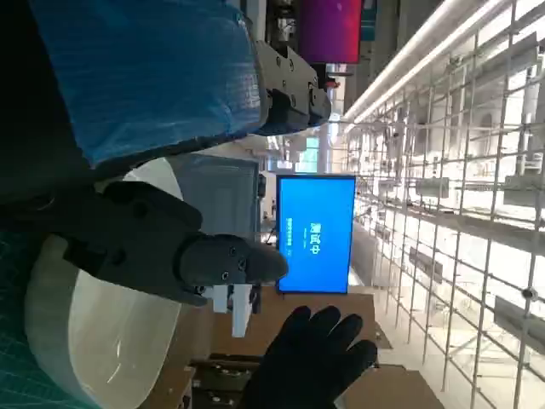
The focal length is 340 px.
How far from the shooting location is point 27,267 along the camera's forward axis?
0.227 meters

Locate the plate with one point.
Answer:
[94,342]

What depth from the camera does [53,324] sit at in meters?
0.207

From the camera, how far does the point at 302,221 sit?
1216 mm
